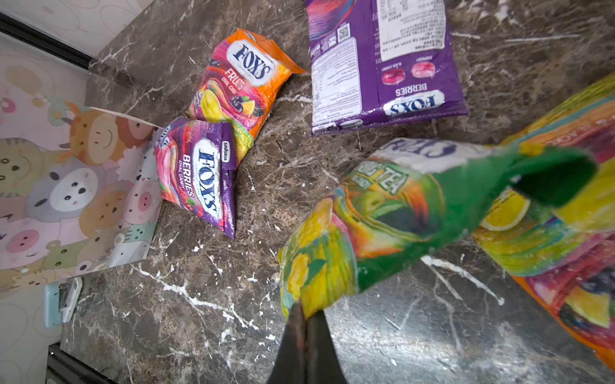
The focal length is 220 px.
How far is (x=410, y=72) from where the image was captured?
0.565 feet

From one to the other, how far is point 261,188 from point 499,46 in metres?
0.251

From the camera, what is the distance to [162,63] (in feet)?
1.359

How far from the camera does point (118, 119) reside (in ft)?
0.823

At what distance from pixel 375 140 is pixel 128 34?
642mm

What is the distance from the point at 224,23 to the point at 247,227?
0.989 ft

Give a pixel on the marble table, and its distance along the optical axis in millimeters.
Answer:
(206,316), 289 millimeters

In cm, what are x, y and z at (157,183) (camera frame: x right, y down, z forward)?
(-24.0, -1.0, 34.4)

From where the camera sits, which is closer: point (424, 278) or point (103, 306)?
point (424, 278)

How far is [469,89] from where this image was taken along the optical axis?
6.87 inches

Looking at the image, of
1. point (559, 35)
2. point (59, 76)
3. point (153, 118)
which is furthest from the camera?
point (59, 76)

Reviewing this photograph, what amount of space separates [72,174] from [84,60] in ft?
2.186

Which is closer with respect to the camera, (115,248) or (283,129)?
(283,129)

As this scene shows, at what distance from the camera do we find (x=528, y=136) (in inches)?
5.48

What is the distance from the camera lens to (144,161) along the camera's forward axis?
308 mm

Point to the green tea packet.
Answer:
[383, 205]

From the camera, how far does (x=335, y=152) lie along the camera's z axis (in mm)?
223

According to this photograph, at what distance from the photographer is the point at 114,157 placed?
265 millimetres

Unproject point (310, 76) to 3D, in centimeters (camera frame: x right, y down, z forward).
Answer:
(0.4, -12.2, 24.8)
